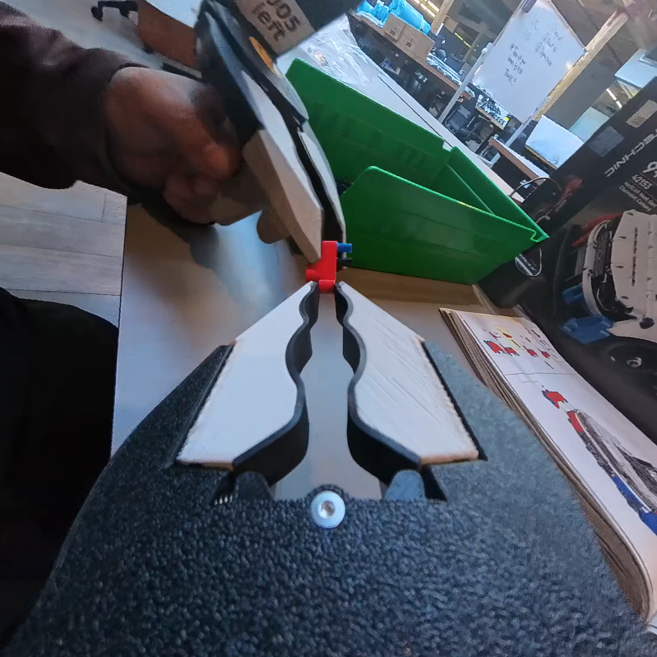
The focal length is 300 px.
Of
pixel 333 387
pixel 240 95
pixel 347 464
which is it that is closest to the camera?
pixel 240 95

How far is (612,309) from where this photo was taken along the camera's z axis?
0.371 m

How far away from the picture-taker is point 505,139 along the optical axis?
146.38 inches

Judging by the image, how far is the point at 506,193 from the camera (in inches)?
25.36

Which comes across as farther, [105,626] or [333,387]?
[333,387]

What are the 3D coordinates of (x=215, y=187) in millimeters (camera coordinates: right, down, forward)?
(-71, -89, 186)

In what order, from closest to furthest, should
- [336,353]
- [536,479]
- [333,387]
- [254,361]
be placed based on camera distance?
[536,479] → [254,361] → [333,387] → [336,353]

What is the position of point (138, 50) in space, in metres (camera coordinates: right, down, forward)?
(-1.228, -1.798, 1.877)

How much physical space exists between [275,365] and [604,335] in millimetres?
463

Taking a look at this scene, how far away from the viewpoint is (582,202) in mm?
393

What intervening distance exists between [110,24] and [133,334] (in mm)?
3049

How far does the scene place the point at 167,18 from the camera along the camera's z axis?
180.6cm

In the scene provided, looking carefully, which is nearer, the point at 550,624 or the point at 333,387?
the point at 550,624

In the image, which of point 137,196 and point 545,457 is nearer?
point 545,457

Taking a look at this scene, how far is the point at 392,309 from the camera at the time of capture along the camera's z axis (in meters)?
0.298

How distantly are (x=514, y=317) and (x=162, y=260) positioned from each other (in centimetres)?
43.9

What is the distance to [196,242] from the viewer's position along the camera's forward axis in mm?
229

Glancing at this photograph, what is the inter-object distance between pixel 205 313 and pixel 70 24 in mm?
2789

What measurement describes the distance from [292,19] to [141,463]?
0.243 m

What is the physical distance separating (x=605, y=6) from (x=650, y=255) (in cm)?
765.5

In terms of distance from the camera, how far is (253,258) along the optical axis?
248mm

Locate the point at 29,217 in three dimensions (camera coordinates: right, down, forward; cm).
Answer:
(-91.5, -34.2, 91.4)

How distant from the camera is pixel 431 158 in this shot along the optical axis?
1.468 feet
